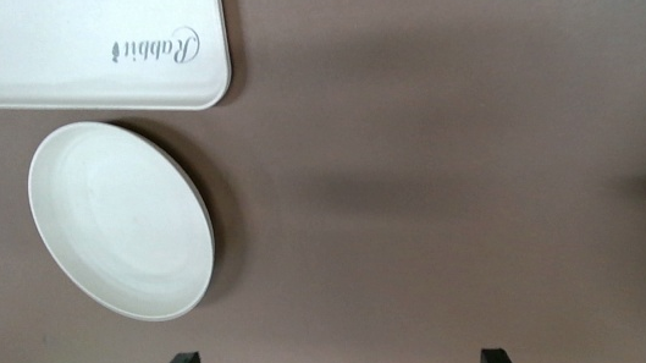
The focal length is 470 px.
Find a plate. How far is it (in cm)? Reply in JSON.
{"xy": [121, 218], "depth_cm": 45.6}
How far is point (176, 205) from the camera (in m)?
0.429
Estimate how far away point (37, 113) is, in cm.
43.9
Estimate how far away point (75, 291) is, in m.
0.526
